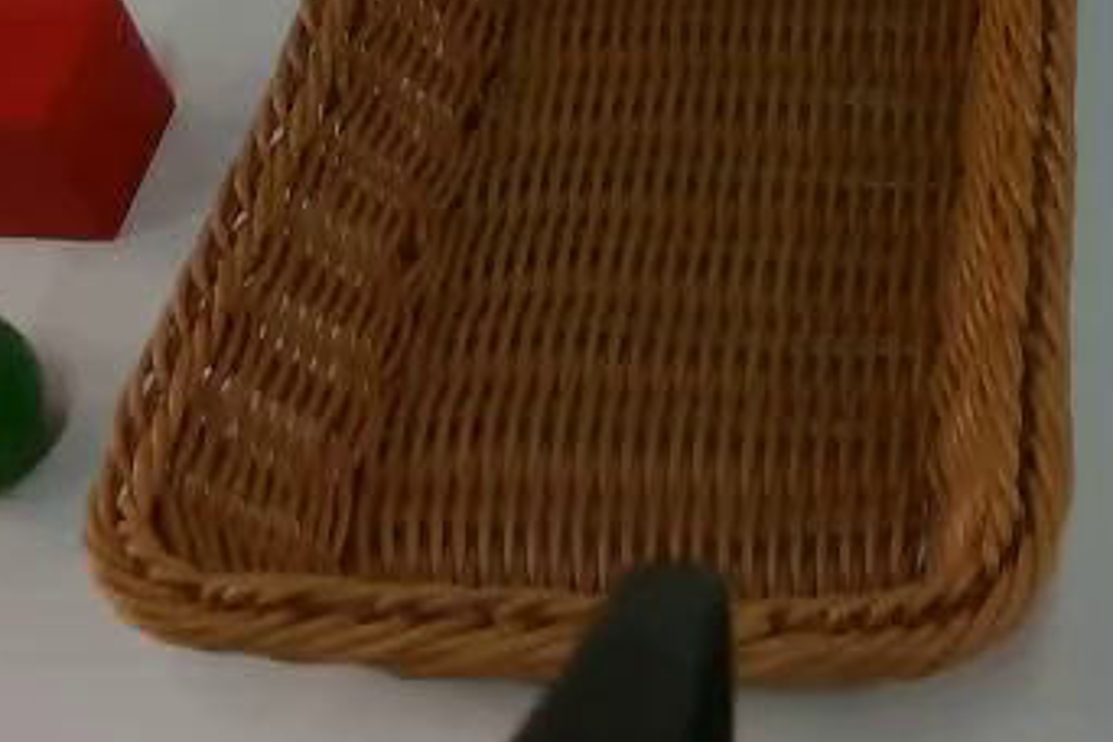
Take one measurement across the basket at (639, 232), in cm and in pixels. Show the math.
True size: about 18.4 cm
Edge pixels: (244, 144), (1070, 177)
Apparent size = sqrt((1070 - 244)^2 + (177 - 144)^2) = 827 px
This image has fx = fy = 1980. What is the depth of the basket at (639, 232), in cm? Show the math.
Distance from the camera = focal length * true size / apparent size = 1980 * 18.4 / 827 = 44.1 cm
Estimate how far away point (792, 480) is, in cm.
43.4
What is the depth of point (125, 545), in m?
0.385
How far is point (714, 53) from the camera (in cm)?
52.1
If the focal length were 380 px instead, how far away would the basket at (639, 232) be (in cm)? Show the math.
Distance from the camera = focal length * true size / apparent size = 380 * 18.4 / 827 = 8.5 cm
